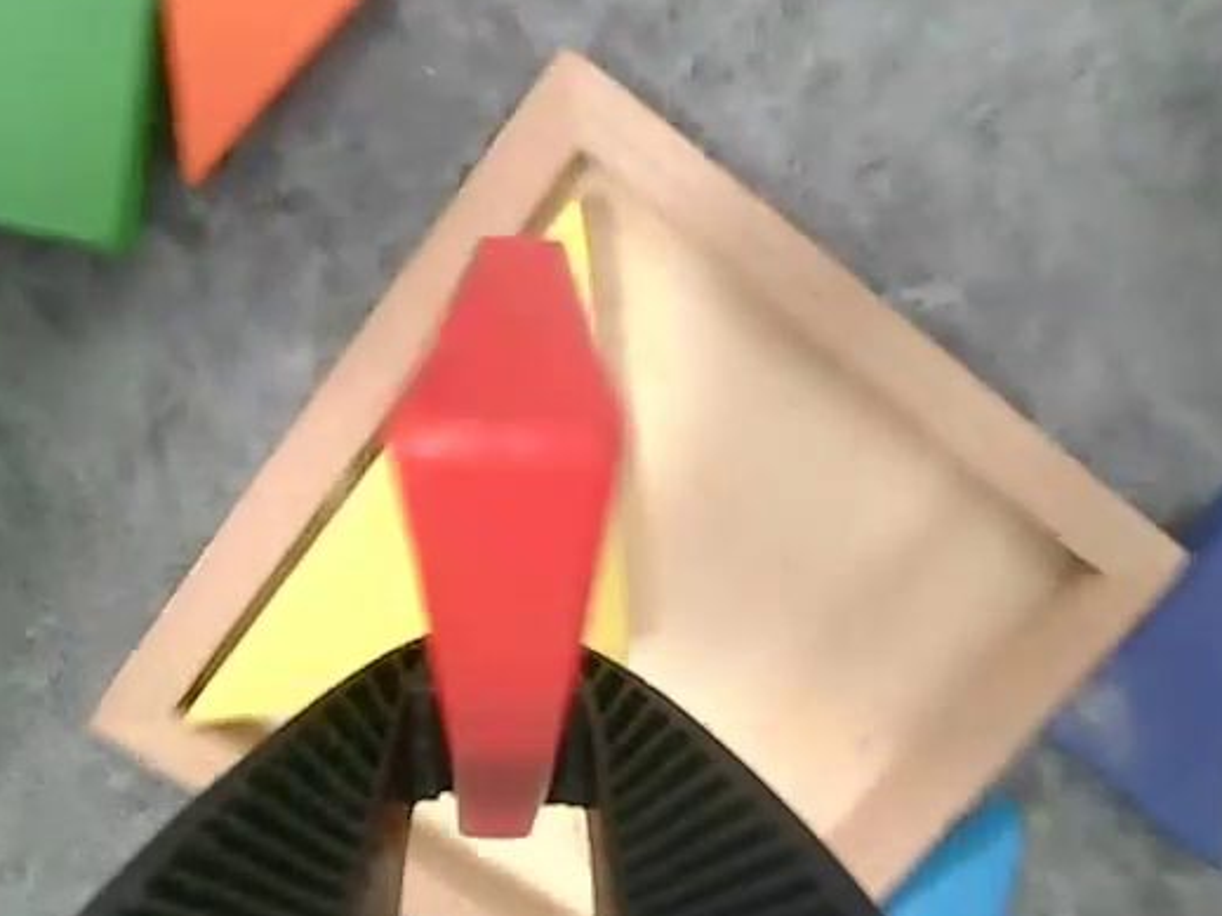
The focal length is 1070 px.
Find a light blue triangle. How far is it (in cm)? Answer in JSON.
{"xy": [954, 900], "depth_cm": 18.6}
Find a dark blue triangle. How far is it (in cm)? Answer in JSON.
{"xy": [1157, 724], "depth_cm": 18.3}
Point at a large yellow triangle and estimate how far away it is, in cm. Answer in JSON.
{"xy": [347, 603], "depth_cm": 17.0}
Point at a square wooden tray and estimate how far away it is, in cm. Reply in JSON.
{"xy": [879, 575], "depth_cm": 17.6}
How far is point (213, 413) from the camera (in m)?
0.169
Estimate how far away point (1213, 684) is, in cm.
18.0
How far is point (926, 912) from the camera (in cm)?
18.7
